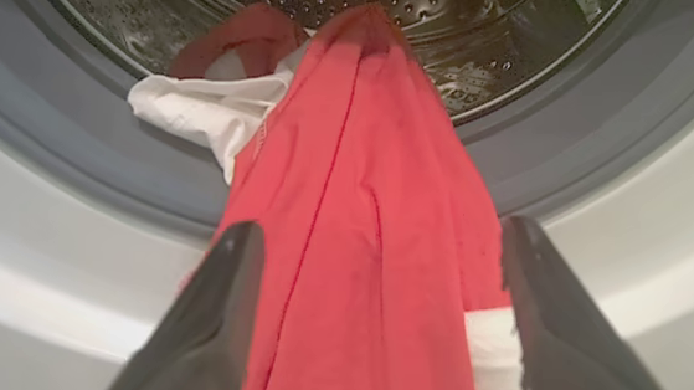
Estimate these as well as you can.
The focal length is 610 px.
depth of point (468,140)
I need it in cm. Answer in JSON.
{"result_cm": 29.4}

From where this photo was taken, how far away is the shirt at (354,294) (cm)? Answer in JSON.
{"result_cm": 25.6}

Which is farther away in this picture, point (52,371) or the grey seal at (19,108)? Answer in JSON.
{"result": "point (52,371)"}

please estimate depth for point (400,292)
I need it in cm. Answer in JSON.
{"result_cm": 24.8}

